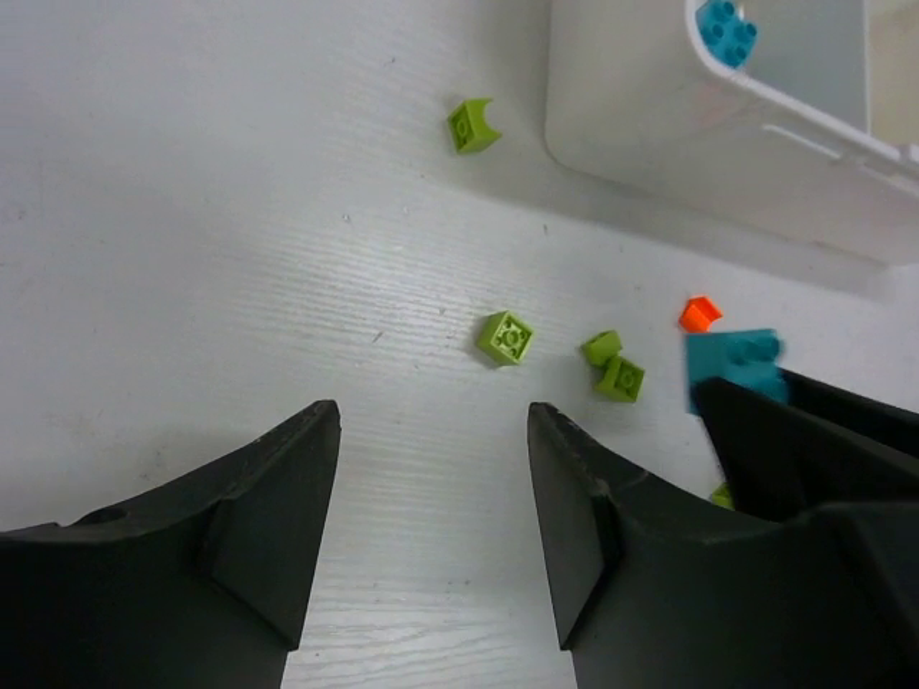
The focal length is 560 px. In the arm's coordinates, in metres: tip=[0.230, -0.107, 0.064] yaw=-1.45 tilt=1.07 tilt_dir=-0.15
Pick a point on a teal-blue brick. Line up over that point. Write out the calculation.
Teal-blue brick: pixel (741, 358)
Going straight down, the gripper lands at: (370, 415)
Offset right in the image ≈ 0.118 m
Offset up in the image ≈ 0.020 m
Image right, in the arm's axes = (cos(yaw), sin(yaw)) = (cos(-1.45), sin(-1.45)) = (0.121, -0.993)
Image up, in the arm's axes = (-sin(yaw), cos(yaw)) = (0.993, 0.121)
Move = offset right × image right + offset up × image up = 0.118 × (0.121, -0.993) + 0.020 × (0.993, 0.121) = (0.034, -0.115) m
Target = tip + move = (0.230, -0.107) + (0.034, -0.115) = (0.264, -0.222) m
Distance to move = √(0.034² + (-0.115)²) = 0.120 m
Lined up already (within 0.02 m)? 0.120 ≥ 0.02, so no
